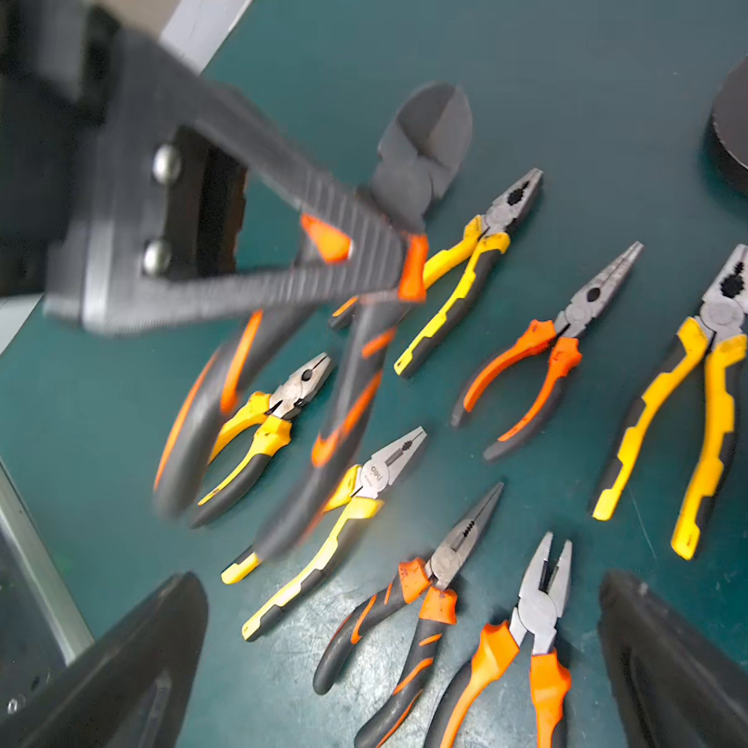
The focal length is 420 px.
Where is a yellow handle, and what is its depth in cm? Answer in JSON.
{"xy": [728, 351], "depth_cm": 23.8}
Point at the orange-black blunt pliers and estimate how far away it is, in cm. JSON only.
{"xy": [596, 294], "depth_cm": 28.1}
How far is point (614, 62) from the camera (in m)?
0.348
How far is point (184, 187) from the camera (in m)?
0.113
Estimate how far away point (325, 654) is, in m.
0.269
